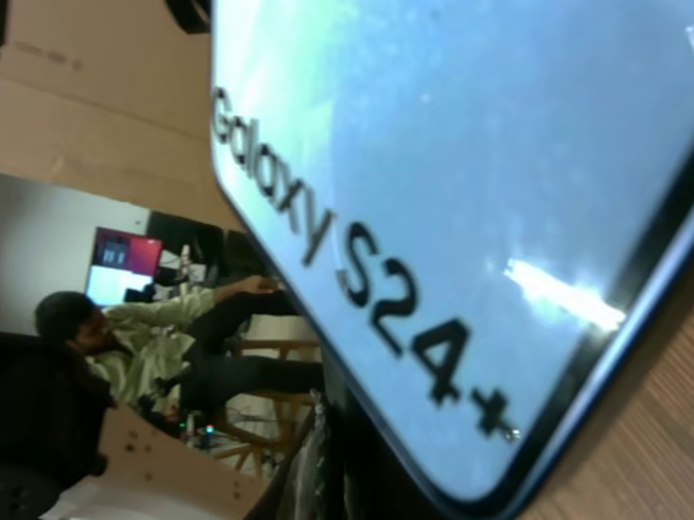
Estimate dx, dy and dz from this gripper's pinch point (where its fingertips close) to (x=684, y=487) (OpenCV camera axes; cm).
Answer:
(19.6, 10.1, 17.2)

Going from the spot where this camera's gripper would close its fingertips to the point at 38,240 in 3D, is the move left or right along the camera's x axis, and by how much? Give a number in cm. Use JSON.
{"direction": "left", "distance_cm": 190.6}

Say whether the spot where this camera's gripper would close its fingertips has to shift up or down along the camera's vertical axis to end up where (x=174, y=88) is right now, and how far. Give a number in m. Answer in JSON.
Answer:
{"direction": "up", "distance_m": 0.301}

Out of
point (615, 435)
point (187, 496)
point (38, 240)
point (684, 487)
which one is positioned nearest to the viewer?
point (684, 487)

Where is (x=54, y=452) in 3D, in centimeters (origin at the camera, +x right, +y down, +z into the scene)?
(-16.4, 10.8, 26.8)

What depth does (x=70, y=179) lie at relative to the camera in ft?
2.477

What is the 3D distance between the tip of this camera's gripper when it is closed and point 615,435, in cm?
29.4

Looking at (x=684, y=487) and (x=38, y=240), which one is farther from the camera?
(x=38, y=240)

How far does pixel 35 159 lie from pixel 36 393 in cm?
58.6

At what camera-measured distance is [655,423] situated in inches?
11.36

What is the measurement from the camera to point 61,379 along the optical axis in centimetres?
29.5

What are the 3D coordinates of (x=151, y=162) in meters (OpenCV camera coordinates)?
(-0.318, -0.159, 0.775)

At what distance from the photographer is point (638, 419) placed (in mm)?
299

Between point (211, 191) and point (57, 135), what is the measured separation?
238 mm

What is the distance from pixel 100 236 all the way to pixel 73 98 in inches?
87.12

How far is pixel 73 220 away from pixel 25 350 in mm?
3150

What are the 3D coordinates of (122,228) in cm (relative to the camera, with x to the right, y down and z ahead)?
(-143.3, -19.8, 305.0)

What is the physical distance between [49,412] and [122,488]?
0.236 feet

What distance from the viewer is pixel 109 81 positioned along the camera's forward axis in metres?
0.712

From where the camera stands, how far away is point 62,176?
29.56 inches

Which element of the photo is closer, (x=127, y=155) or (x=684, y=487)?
(x=684, y=487)

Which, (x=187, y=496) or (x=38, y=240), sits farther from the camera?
(x=38, y=240)

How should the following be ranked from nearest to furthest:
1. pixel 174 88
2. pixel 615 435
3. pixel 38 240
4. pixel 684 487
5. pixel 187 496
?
pixel 684 487
pixel 615 435
pixel 187 496
pixel 174 88
pixel 38 240

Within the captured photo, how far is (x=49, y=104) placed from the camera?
0.703 m

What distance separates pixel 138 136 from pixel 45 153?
136 millimetres

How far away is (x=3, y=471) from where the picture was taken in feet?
0.830

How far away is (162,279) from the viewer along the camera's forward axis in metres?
2.730
